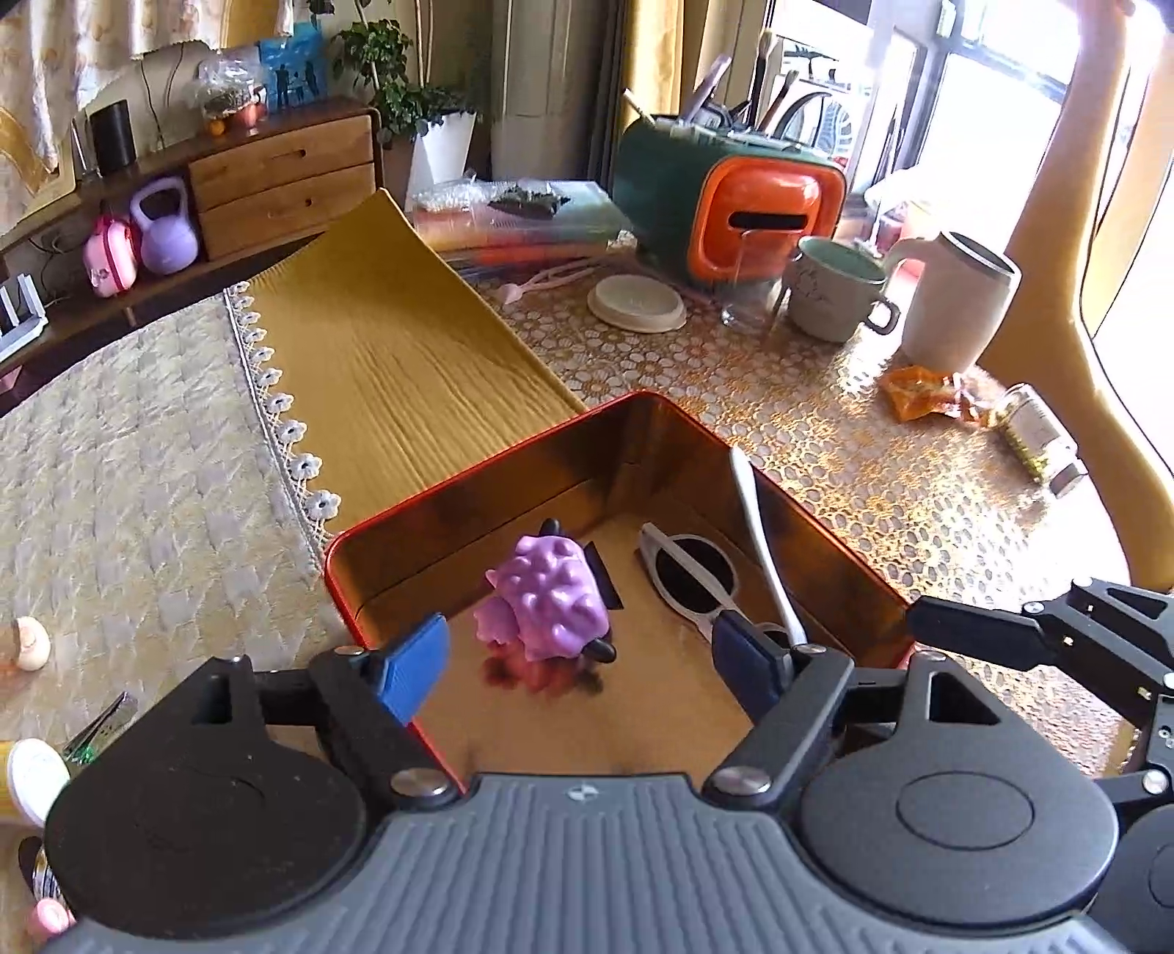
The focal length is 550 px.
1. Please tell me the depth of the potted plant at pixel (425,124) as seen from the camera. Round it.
Close to 119 centimetres.
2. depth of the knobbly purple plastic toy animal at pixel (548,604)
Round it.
Estimated at 20 centimetres.
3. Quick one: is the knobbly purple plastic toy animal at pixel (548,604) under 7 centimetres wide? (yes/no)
yes
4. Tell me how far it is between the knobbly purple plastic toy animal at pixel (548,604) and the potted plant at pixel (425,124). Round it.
Somewhere around 147 centimetres.
